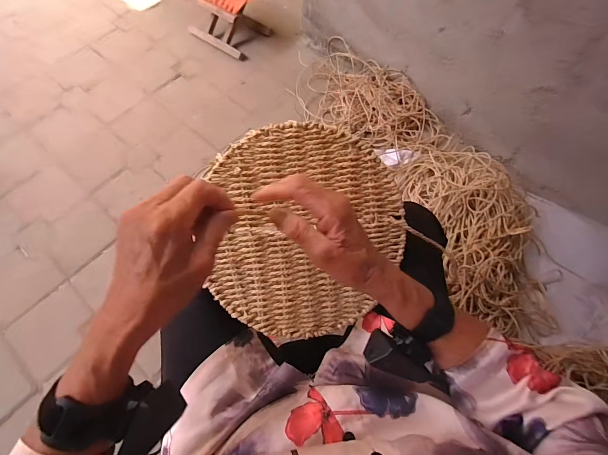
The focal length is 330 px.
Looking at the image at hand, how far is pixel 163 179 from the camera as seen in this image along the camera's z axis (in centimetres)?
113.7

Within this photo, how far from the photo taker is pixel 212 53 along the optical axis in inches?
55.12

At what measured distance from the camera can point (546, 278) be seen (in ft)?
3.512

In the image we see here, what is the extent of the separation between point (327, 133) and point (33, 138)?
127.8 cm

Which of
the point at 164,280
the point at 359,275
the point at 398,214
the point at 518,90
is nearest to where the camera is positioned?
the point at 164,280

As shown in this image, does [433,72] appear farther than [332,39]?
No

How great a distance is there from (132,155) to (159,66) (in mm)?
451

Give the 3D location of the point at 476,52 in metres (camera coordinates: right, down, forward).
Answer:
(0.531, -0.541, 1.009)

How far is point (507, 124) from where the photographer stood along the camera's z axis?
112.3 cm

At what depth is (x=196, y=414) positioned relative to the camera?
0.400m

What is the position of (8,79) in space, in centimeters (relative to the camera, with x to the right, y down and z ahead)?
(-117.9, -59.0, 131.2)

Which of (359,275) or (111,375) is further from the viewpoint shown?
(359,275)

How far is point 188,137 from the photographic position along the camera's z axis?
3.877ft

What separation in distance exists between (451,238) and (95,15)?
1805 mm

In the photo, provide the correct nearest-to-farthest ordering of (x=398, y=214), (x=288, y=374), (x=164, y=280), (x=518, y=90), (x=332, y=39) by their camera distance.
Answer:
(x=164, y=280) < (x=288, y=374) < (x=398, y=214) < (x=518, y=90) < (x=332, y=39)

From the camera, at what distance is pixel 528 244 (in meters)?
1.073

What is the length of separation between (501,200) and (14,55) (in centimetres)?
198.2

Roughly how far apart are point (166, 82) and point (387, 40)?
2.879ft

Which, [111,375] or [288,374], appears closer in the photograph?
[111,375]

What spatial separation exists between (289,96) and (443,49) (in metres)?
0.548

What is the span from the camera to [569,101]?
1.006 meters

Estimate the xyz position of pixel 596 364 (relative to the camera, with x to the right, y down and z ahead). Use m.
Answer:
(0.729, 0.343, 0.819)

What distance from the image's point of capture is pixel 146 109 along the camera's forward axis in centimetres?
124.9
